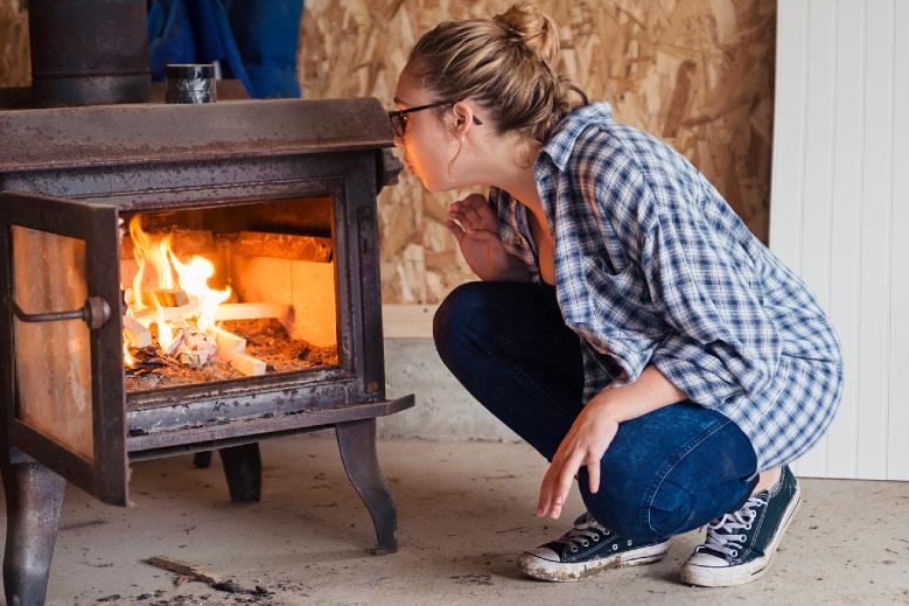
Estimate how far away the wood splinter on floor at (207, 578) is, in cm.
250.8
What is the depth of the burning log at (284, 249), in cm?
271.7
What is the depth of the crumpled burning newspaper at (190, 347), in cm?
260.5
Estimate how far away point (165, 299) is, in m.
2.639
